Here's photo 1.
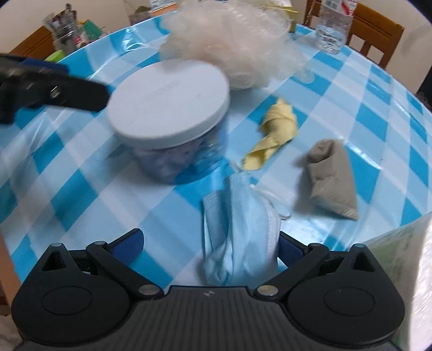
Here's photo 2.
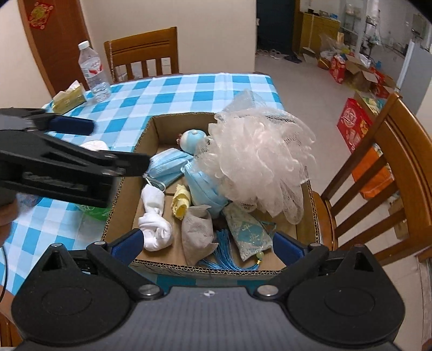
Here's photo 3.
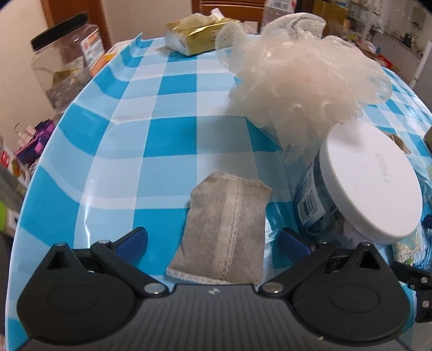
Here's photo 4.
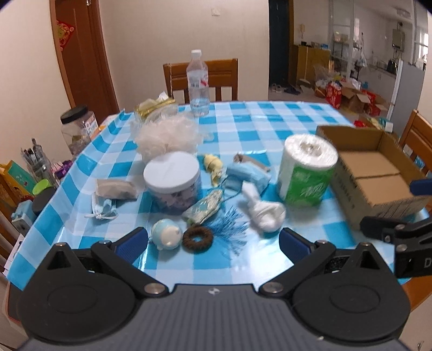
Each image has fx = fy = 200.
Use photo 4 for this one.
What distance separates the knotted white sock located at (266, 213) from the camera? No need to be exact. 305mm
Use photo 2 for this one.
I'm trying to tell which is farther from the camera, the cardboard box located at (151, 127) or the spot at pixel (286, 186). the cardboard box located at (151, 127)
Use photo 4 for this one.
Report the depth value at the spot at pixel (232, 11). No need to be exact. 1478mm
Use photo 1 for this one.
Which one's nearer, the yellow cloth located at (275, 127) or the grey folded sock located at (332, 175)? the grey folded sock
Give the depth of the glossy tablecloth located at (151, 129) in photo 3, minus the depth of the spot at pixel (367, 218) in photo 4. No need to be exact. 87mm
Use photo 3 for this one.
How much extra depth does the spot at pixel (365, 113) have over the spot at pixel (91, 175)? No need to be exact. 74mm
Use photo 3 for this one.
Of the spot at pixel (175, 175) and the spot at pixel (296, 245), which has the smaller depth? the spot at pixel (296, 245)
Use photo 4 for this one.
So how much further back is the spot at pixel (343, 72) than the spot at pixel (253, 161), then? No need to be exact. 2527mm
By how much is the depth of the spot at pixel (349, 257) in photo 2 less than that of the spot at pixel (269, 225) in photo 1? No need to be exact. 57mm
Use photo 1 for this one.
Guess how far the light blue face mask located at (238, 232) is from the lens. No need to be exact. 127mm
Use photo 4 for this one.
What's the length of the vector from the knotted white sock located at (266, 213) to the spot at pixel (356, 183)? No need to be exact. 166mm
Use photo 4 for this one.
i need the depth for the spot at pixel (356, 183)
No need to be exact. 275mm
